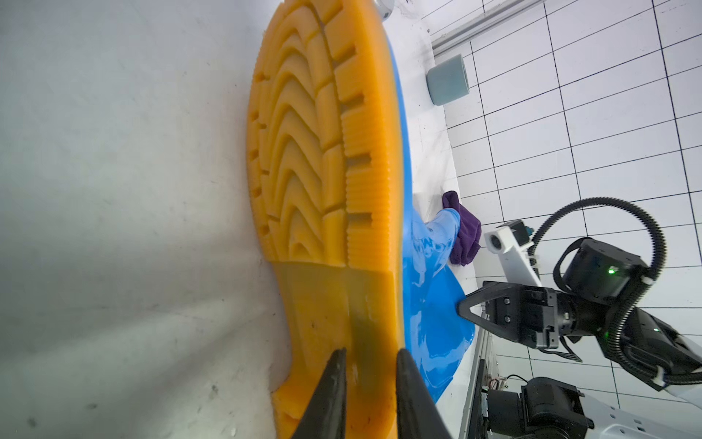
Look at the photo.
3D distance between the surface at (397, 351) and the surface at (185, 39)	141 mm
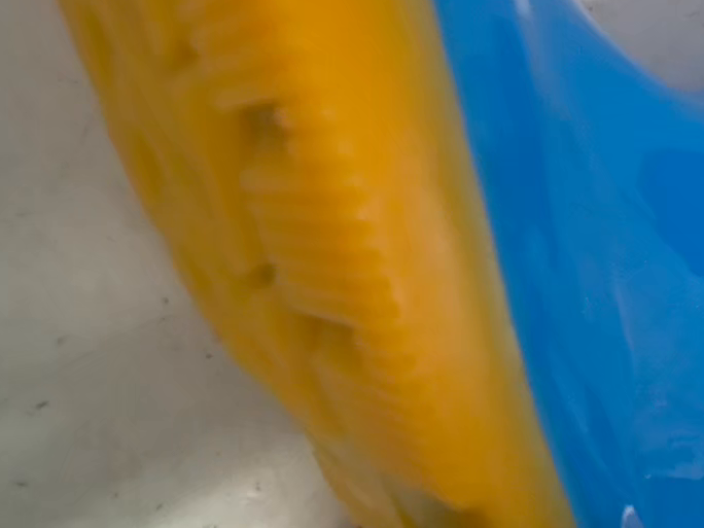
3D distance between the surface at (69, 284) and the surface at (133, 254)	10 mm
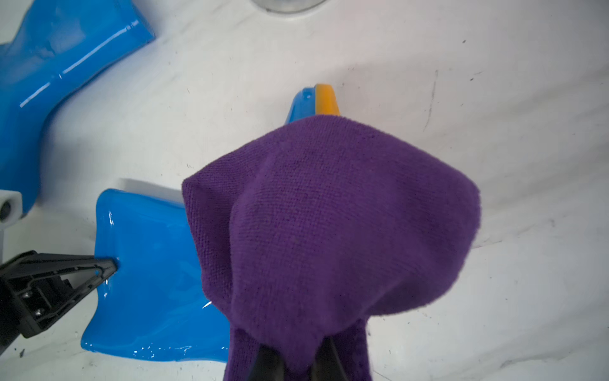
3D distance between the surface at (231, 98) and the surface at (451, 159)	250 mm
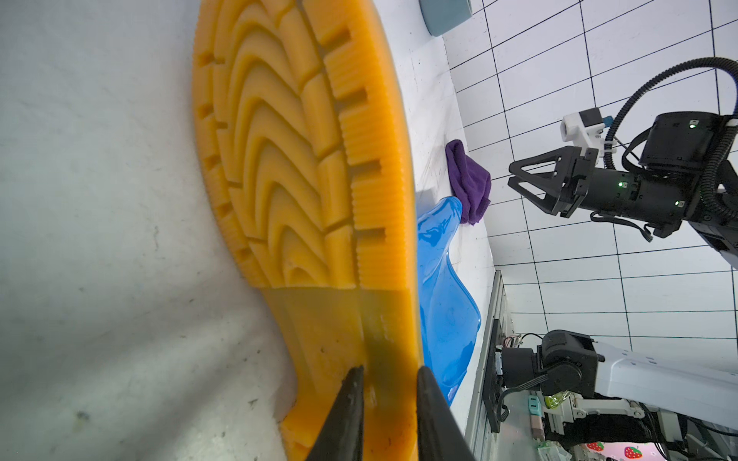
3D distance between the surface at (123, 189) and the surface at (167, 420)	69 mm
